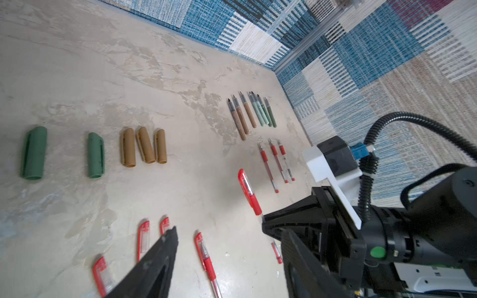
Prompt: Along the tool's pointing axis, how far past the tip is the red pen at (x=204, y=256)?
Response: ~10.0 centimeters

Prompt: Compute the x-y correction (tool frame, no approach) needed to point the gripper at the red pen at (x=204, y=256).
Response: 3.6 centimeters to the left, 17.7 centimeters down

